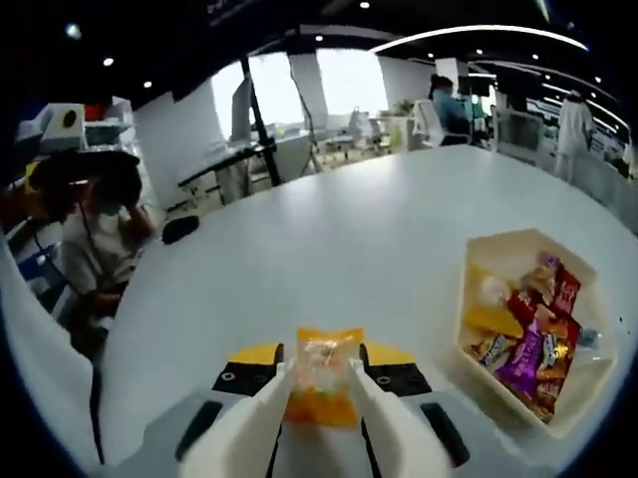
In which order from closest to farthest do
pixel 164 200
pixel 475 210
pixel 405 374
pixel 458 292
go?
pixel 405 374 → pixel 458 292 → pixel 475 210 → pixel 164 200

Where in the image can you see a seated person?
(95,234)

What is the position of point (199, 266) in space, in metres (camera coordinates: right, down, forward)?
(-0.182, 0.029, 0.275)

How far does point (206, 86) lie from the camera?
2716 millimetres

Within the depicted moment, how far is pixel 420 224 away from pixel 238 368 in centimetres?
26.1

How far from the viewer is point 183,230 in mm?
385

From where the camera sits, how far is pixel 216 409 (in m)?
0.045

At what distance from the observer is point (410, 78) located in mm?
3880

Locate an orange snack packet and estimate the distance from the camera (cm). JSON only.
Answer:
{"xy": [322, 386], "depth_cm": 10.8}

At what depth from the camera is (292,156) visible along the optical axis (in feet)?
6.287

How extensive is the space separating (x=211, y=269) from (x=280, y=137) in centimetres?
198.4

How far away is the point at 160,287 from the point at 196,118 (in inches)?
168.18

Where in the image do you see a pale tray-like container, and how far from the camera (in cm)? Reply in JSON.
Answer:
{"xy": [477, 261], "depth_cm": 15.5}

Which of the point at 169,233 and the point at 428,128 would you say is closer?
the point at 169,233

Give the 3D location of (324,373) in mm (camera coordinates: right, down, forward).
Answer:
(1, 78, 113)

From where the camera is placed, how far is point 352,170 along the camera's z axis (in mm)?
500

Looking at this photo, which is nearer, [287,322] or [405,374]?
[405,374]

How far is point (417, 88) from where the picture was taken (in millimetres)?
4039

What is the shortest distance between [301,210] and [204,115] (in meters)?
4.229

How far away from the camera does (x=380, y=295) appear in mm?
181

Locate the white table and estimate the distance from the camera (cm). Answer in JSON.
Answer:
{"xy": [329, 259], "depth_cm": 23.6}
